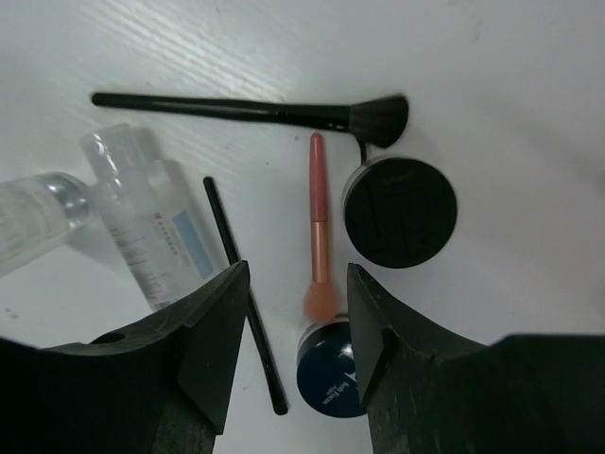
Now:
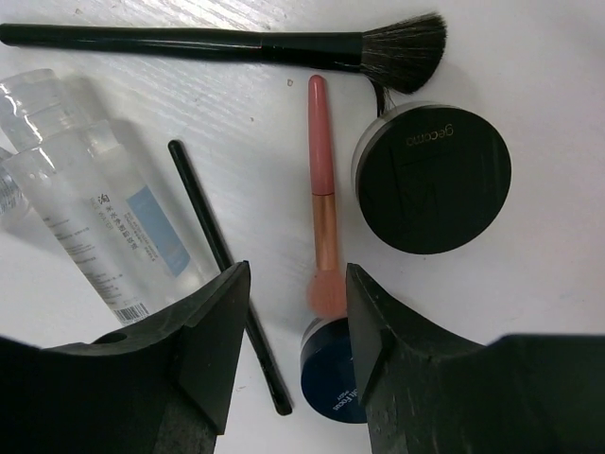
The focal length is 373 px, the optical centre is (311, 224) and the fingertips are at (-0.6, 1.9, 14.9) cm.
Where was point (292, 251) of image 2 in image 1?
[292, 266]
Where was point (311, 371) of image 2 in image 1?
[306, 371]
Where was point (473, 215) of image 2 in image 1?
[431, 238]
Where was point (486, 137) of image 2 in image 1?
[439, 181]
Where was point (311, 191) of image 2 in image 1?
[310, 218]
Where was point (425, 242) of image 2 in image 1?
[396, 259]
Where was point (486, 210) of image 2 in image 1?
[441, 235]
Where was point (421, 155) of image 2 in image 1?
[391, 192]
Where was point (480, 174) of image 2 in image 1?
[435, 208]
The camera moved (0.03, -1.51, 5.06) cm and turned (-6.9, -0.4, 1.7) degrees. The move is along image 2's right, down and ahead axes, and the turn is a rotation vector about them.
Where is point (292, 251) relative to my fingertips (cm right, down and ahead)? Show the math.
Match in image 1: (292, 266)
Lens distortion: small
Corrected for the turn = (292, 266) rotated by (6.9, 0.4, -1.7) degrees = (295, 221)
Shift in y = 221 - 251 = -30 px
Pixels from centre = 221 - 224 = -3 px
Depth = (focal length * move down - pixels from centre * move ahead) / shift = (373 * (-1.51) - (-3) * 5.06) / (-30) = (-563.23 - (-15.18)) / (-30) = -548.05 / (-30) = 18.3 cm
Right of the camera = (x - centre x) * depth / focal length = (292 - 311) * 18.3 / 373 = -0.9 cm
Down from the camera = (y - centre y) * depth / focal length = (251 - 224) * 18.3 / 373 = 1.3 cm
Offset = (right, down, depth) - fingertips = (-0.9, 1.3, 18.3) - (-0.6, 1.9, 14.9) = (-0.3, -0.6, 3.4) cm
Between the fingers? no
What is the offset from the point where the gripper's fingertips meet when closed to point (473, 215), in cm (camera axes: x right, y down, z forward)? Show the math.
Match in image 1: (431, 238)
Lens distortion: small
Corrected for the turn = (431, 238) rotated by (6.9, 0.4, -1.7) degrees = (434, 189)
Shift in x = 434 - 473 = -39 px
Pixels from centre = 434 - 311 = 123 px
Depth = (focal length * move right - pixels from centre * move ahead) / shift = (373 * 0.03 - 123 * 5.06) / (-39) = (11.19 - 622.38) / (-39) = -611.19 / (-39) = 15.7 cm
Right of the camera = (x - centre x) * depth / focal length = (473 - 311) * 15.7 / 373 = 6.8 cm
Down from the camera = (y - centre y) * depth / focal length = (215 - 224) * 15.7 / 373 = -0.4 cm
Offset = (right, down, depth) - fingertips = (6.8, -0.4, 15.7) - (-0.6, 1.9, 14.9) = (7.4, -2.3, 0.8) cm
Between the fingers? no
